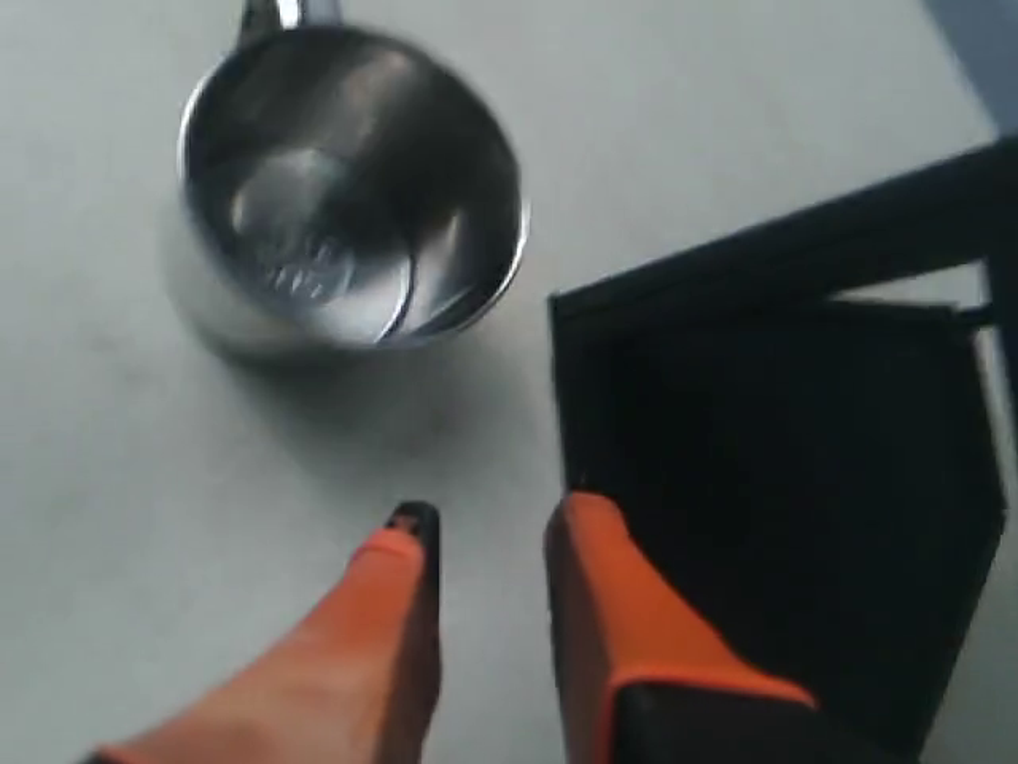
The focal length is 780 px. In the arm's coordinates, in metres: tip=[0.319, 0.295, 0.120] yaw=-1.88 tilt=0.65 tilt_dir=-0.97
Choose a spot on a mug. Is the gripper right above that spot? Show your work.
Mug: pixel (352, 182)
Where the gripper would land: (311, 510)
Offset right in the image ≈ 0.004 m
Offset up in the image ≈ 0.098 m
Image right, in the arm's axes = (cos(yaw), sin(yaw)) = (cos(-1.88), sin(-1.88)) = (-0.304, -0.953)
Image up, in the arm's axes = (-sin(yaw), cos(yaw)) = (0.953, -0.304)
Move = offset right × image right + offset up × image up = 0.004 × (-0.304, -0.953) + 0.098 × (0.953, -0.304) = (0.092, -0.034) m
Target = tip + move = (0.319, 0.295) + (0.092, -0.034) = (0.411, 0.261) m
Distance to move = √(0.092² + (-0.034)²) = 0.098 m
Lined up (within 0.02 m)? 0.098 ≥ 0.02, so no
